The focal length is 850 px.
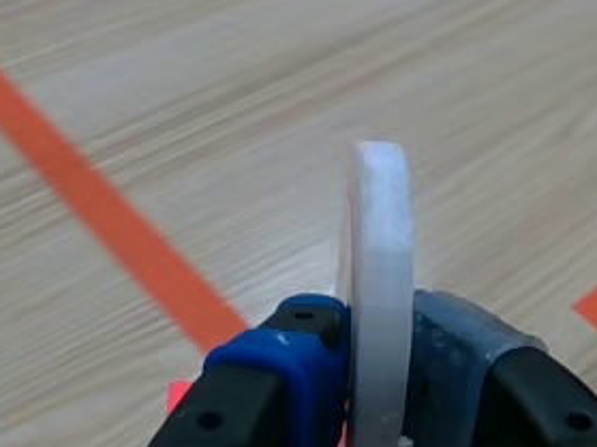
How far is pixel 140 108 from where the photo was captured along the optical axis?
364 millimetres

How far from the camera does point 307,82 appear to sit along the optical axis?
1.263 feet

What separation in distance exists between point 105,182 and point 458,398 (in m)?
0.244

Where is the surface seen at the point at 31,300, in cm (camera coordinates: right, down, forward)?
(-9.1, 2.6, 28.4)

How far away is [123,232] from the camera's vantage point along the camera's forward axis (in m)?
0.310

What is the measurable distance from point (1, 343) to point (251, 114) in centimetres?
14.9

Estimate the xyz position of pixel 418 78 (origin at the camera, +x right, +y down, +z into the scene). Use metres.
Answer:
(0.055, -0.066, 0.392)

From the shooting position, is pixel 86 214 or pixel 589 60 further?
pixel 589 60

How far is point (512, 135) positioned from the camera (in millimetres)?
366

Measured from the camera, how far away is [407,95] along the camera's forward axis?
382 mm

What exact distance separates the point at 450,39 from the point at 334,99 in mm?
79

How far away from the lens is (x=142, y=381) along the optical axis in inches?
10.33

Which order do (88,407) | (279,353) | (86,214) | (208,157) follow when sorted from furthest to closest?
(208,157), (86,214), (88,407), (279,353)

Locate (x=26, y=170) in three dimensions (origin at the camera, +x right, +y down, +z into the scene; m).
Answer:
(-0.106, -0.021, 0.331)

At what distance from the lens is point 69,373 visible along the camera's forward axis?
0.865ft

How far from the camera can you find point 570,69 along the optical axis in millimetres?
406

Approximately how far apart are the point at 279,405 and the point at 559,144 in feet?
0.964

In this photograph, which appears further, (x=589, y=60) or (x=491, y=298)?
(x=589, y=60)

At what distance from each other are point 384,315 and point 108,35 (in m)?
0.327

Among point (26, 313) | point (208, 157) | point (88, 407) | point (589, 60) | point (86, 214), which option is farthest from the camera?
point (589, 60)

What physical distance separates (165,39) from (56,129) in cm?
7.9

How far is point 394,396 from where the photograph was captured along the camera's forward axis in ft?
0.364

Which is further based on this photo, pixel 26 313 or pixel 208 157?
pixel 208 157
